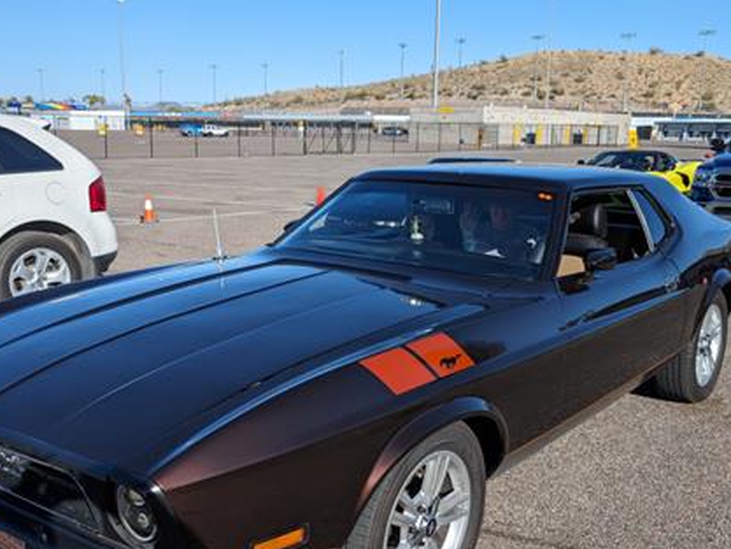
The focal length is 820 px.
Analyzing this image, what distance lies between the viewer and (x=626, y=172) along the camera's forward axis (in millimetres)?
4690

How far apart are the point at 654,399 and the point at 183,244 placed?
7250 mm

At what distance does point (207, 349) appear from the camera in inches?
109

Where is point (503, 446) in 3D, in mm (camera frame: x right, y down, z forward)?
(522, 648, 3087)

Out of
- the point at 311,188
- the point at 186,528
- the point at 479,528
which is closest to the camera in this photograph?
the point at 186,528

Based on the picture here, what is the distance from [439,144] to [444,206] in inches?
1953

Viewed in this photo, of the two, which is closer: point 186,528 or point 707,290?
point 186,528

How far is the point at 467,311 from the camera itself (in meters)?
3.18

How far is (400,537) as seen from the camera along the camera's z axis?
2.72m

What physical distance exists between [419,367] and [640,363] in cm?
194

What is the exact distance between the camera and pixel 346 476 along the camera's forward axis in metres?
2.41

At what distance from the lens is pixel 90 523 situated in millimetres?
2303

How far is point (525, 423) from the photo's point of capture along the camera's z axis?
3.24 m

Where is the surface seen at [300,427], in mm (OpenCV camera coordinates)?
(-183, 431, 2318)

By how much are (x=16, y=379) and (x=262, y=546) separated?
3.36ft

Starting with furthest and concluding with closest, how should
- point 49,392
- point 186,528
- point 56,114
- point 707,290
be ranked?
point 56,114, point 707,290, point 49,392, point 186,528

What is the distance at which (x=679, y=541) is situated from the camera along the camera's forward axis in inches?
136

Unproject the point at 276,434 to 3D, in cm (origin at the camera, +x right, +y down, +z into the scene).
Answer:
(-25, 44, 227)

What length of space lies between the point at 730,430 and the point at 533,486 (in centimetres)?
152

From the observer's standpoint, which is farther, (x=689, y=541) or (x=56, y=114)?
(x=56, y=114)

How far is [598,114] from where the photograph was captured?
74959mm

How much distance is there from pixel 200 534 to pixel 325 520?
40 centimetres

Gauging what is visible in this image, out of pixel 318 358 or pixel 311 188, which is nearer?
pixel 318 358
